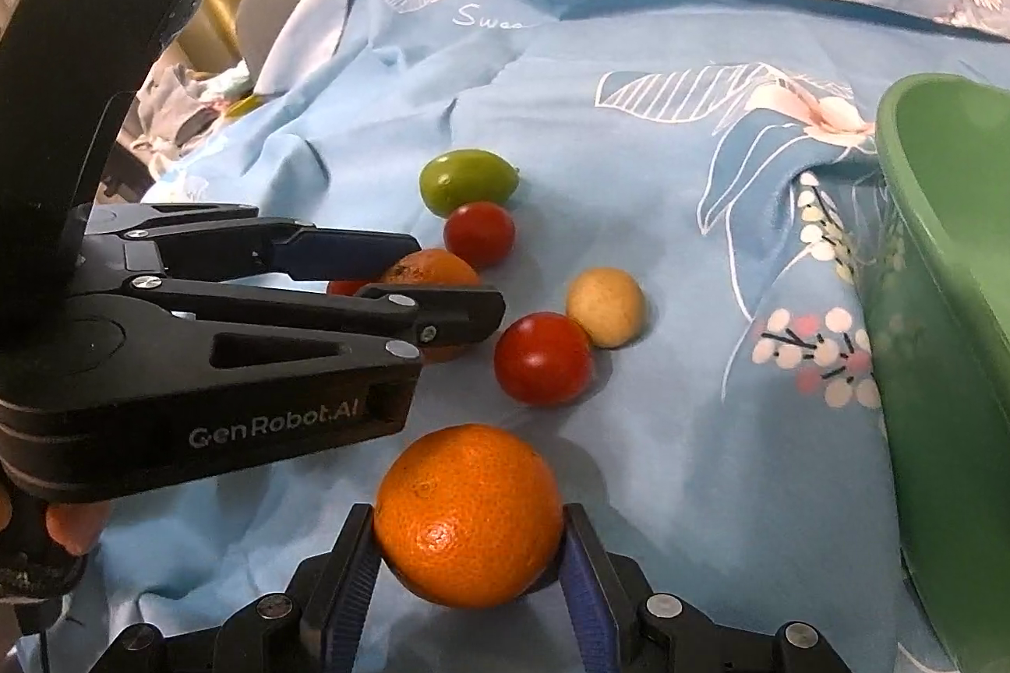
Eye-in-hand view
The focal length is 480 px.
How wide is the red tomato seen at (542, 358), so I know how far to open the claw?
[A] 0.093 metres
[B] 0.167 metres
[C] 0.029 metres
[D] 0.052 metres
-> [C] 0.029 metres
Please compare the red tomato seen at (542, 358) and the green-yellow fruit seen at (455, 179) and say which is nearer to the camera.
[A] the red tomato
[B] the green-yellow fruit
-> [A] the red tomato
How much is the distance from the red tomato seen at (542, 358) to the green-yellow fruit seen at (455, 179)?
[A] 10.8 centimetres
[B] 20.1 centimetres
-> [A] 10.8 centimetres
